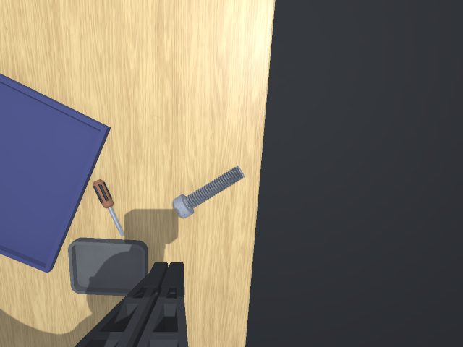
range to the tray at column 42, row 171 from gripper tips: 34.4 cm.
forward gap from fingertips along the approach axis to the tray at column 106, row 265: 25.3 cm.
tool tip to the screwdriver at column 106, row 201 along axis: 24.4 cm.
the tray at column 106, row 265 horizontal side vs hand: Left.
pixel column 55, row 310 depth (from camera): 40.4 cm.
